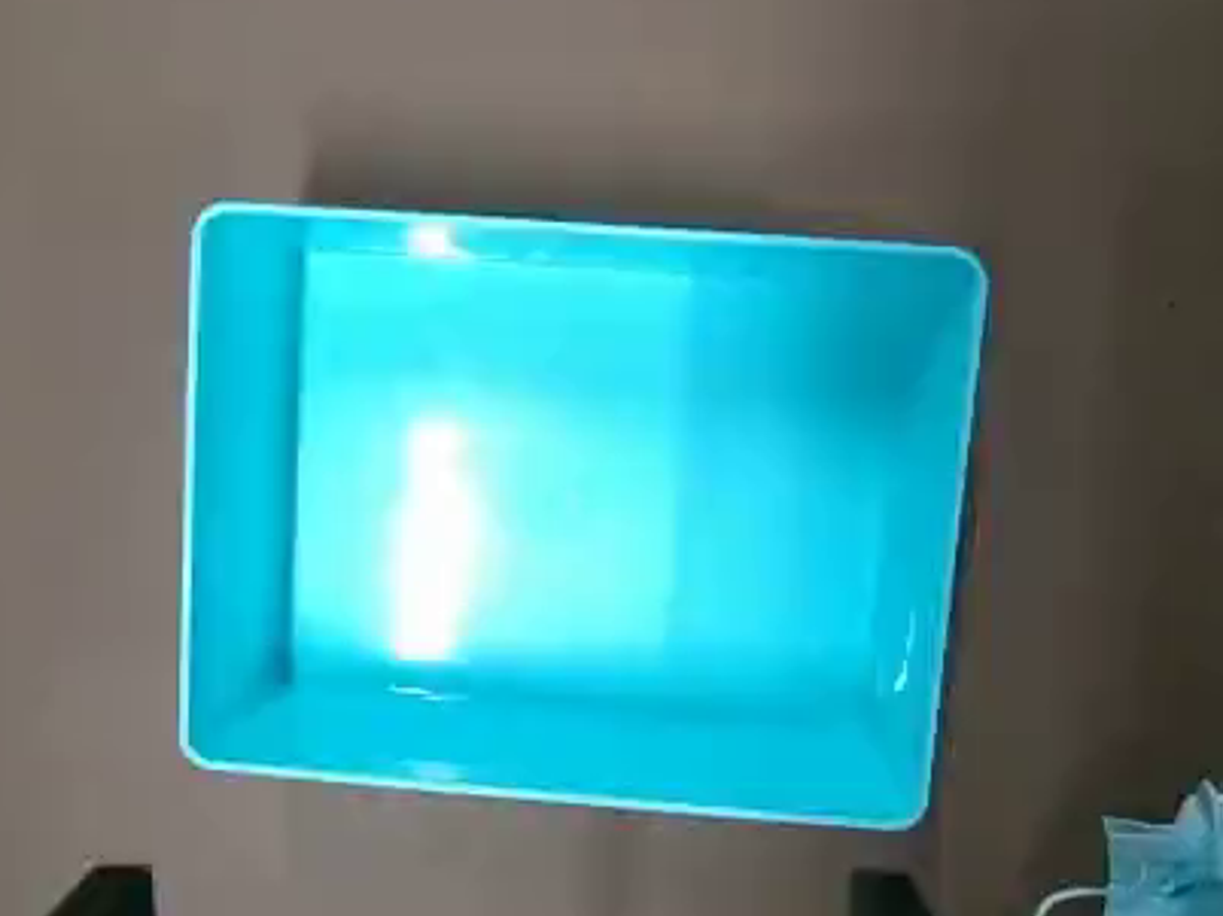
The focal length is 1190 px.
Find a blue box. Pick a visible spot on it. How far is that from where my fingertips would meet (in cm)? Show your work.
Where the fingertips would meet: pixel (508, 890), depth: about 15.6 cm
Blue box: pixel (570, 771), depth: about 52.5 cm
Ahead = object depth - fingertip depth = 52.5 - 15.6 = 36.9 cm
Right of the fingertips: about 0.8 cm
Down from the fingertips: about 6.7 cm
Straight-line distance = sqrt(ahead^2 + right^2 + down^2) = sqrt(36.9^2 + 0.8^2 + 6.7^2) = 37.5 cm
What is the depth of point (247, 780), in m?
0.619
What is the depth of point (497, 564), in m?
0.597
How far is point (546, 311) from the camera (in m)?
0.581
